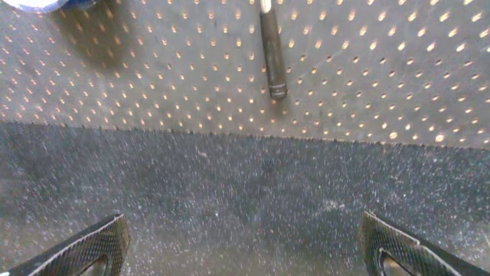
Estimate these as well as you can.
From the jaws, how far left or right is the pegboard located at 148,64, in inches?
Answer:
Left: 4.3 in
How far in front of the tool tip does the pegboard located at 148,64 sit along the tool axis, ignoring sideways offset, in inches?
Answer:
~8.3 in
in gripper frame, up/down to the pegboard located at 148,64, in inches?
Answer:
Up: 0.6 in
